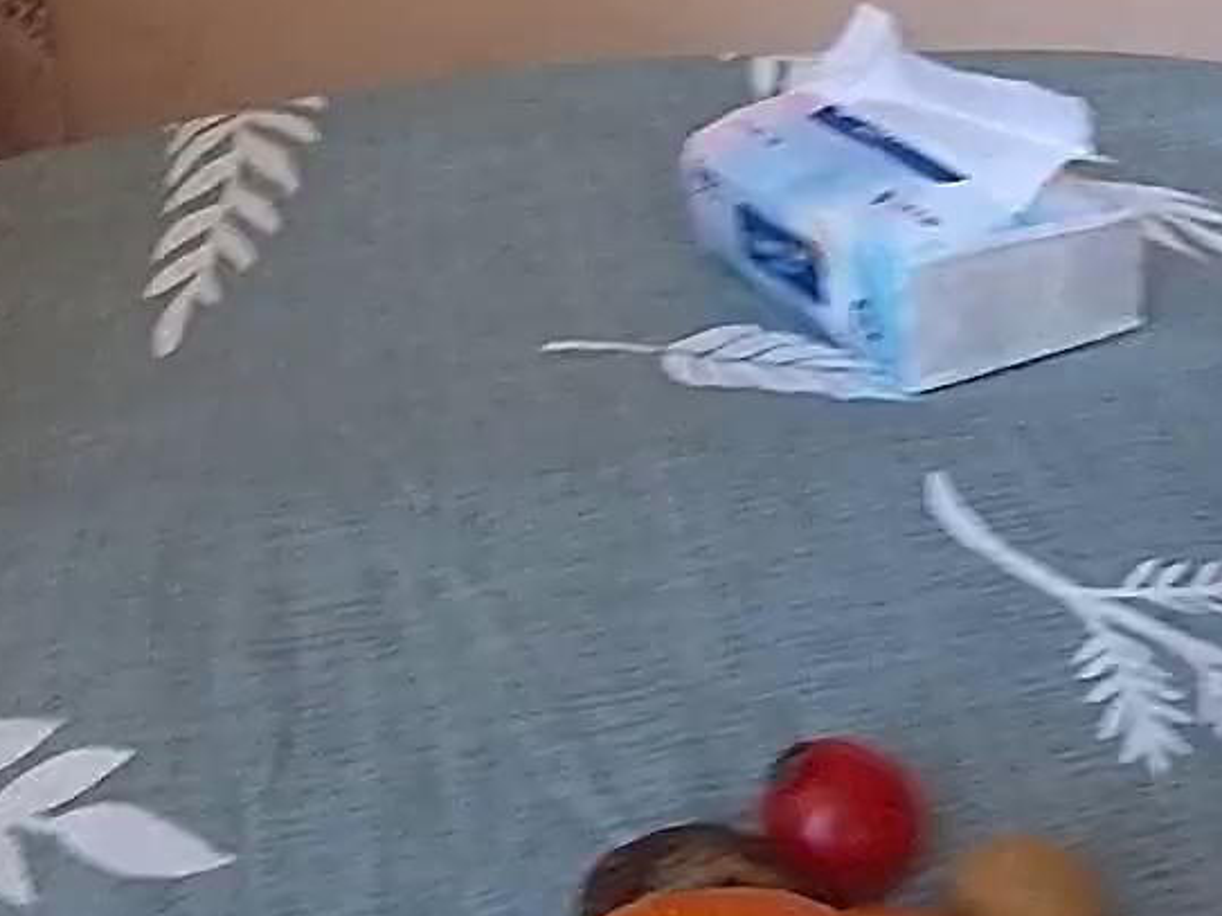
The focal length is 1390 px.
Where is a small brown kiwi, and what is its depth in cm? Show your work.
Position in the image: (696, 851)
Edges: (584, 885), (777, 851)
Size in pixels = √((777 − 584)² + (885 − 851)²) = 196 px
True size ≈ 3.3 cm
Depth = focal length × true size / size in pixels = 1390 × 3.3 / 196 = 23.4 cm
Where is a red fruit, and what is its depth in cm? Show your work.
Position in the image: (847, 822)
Edges: (784, 754), (904, 873)
Size in pixels = √((904 − 784)² + (873 − 754)²) = 169 px
True size ≈ 3.0 cm
Depth = focal length × true size / size in pixels = 1390 × 3.0 / 169 = 24.7 cm
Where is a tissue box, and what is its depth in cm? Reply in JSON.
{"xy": [833, 212], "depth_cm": 38.6}
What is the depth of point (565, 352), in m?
0.406
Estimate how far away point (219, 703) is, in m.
0.295
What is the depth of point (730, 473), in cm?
35.2
